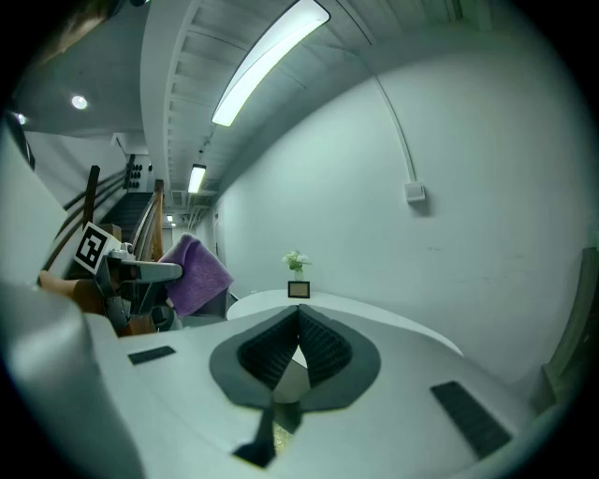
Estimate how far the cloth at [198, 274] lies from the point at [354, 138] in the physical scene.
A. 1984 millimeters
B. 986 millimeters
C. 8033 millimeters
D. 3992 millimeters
B.
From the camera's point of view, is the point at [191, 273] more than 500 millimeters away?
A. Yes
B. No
B.
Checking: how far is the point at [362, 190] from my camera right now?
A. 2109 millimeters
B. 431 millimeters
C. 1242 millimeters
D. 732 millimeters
D.
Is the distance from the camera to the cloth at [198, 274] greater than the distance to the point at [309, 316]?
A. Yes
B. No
A.
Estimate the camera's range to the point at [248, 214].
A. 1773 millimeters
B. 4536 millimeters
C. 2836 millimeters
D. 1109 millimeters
A.
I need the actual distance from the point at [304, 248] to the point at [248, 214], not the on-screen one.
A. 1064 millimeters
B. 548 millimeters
A.
